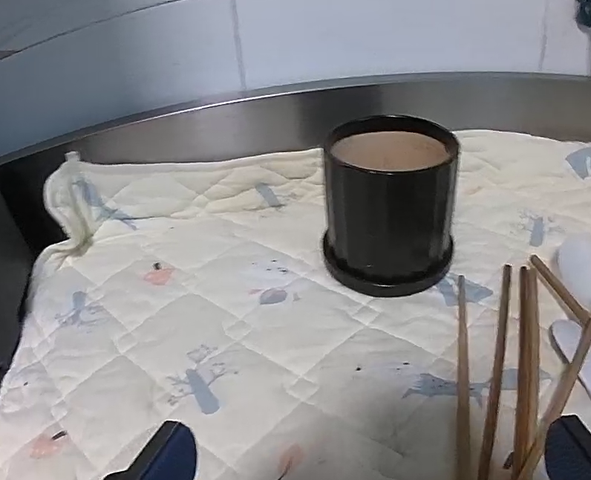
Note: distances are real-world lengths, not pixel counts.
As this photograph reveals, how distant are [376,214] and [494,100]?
242mm

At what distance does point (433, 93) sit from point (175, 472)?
432 mm

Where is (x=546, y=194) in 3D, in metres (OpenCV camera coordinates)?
(0.264, -0.055, 0.436)

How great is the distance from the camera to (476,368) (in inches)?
11.27

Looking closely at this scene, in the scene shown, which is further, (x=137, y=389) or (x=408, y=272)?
(x=408, y=272)

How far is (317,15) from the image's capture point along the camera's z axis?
0.407 meters

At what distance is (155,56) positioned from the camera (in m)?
0.415

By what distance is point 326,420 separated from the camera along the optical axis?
0.891ft

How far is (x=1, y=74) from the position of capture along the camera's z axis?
0.393 m

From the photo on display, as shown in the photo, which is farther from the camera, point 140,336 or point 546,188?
point 546,188

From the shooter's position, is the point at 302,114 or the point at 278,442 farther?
the point at 302,114

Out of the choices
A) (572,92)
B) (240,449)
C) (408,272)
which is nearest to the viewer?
(240,449)

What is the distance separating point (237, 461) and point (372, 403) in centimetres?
9.4

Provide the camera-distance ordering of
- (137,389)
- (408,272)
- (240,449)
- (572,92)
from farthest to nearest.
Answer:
(572,92), (408,272), (137,389), (240,449)

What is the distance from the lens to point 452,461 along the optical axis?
23.6cm

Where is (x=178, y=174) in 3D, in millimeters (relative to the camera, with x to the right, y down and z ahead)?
(-120, -68, 454)

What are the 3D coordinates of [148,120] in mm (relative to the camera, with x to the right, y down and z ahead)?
(-147, -120, 428)

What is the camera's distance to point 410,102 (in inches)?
17.38

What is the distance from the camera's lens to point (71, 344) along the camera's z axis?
35.2 cm

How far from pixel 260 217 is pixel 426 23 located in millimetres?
259

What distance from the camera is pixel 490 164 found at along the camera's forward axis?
45.6cm

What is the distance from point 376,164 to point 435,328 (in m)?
0.141
